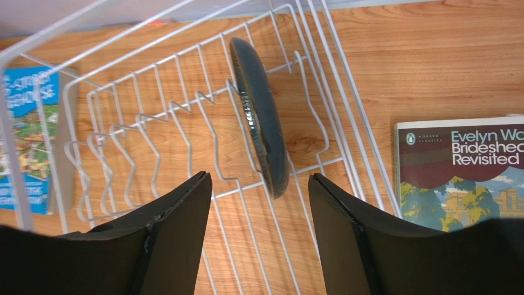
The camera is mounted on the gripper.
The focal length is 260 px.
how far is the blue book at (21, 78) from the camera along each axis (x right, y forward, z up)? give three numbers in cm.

[-33.4, 36.7, 9.6]

